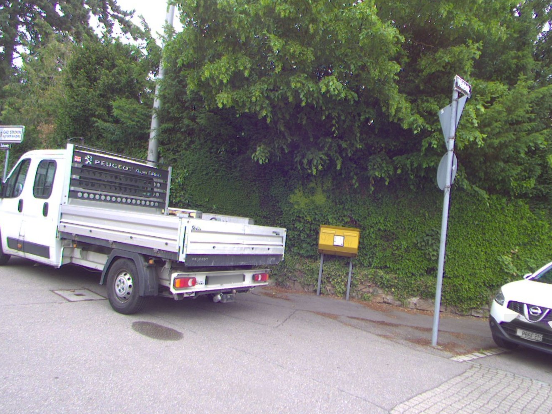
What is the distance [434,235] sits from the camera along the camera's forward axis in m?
8.62

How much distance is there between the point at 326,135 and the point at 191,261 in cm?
465

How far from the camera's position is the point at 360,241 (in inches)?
341

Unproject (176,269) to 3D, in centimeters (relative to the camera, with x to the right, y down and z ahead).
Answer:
(-130, 79, 541)

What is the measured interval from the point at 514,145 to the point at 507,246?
233 centimetres

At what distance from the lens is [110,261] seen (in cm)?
579

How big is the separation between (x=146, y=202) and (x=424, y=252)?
5754mm

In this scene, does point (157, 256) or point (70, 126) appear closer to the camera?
point (157, 256)

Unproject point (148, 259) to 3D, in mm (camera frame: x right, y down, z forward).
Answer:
(-1664, 663, 5453)

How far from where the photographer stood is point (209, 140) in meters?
9.80

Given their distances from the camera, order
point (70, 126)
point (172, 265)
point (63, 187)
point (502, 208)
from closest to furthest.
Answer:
point (172, 265) → point (63, 187) → point (502, 208) → point (70, 126)

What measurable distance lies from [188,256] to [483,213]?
6.62 metres

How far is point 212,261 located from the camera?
525cm

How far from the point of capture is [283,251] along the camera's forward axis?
6490 mm

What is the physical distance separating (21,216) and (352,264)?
20.7ft

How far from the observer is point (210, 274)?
218 inches

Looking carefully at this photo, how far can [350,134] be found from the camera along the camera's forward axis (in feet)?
26.4

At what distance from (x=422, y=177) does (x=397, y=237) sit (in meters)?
1.36

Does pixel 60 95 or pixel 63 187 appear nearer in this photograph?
pixel 63 187

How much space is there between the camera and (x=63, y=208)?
644 cm

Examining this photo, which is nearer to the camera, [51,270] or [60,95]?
[51,270]

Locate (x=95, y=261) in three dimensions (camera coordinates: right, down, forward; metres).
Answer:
(-2.80, 0.82, 6.53)

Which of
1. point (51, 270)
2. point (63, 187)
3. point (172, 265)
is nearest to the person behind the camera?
point (172, 265)
